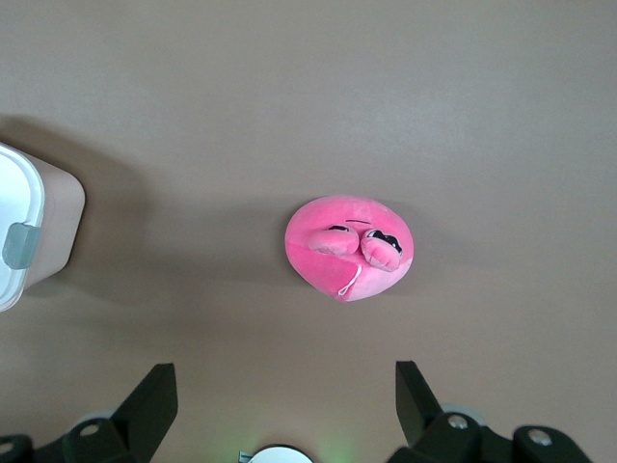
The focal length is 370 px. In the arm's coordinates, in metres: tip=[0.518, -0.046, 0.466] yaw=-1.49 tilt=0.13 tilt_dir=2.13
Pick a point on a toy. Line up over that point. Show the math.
Toy: pixel (349, 247)
Where the gripper would land: (327, 242)
Gap right in the image ≈ 0.027 m
Gap up in the image ≈ -0.007 m
Image right, in the arm's axes = (cos(yaw), sin(yaw)) = (cos(-1.49), sin(-1.49)) = (0.081, -0.997)
Image up, in the arm's axes = (-sin(yaw), cos(yaw)) = (0.997, 0.081)
Move = gap right · image right + gap up · image up = 0.027 · (0.081, -0.997) + (-0.007) · (0.997, 0.081) = (-0.005, -0.027) m
New position = tip + move = (0.518, -0.046) + (-0.005, -0.027) = (0.513, -0.073) m
Length of the move = √((-0.005)² + (-0.027)²) = 0.027 m
Already lined up (within 0.02 m)? 0.027 ≥ 0.02, so no
